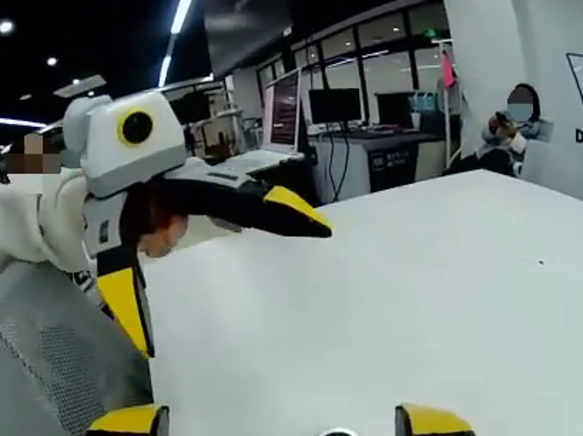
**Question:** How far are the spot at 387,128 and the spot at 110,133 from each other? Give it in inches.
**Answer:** around 106.2 inches

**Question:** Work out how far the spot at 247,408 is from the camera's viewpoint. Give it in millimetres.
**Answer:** around 231 millimetres

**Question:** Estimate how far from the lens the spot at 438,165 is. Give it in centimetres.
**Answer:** around 239.9 centimetres

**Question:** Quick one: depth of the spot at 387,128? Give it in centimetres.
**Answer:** around 256.5 centimetres

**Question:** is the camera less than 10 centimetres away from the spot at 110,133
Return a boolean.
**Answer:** false

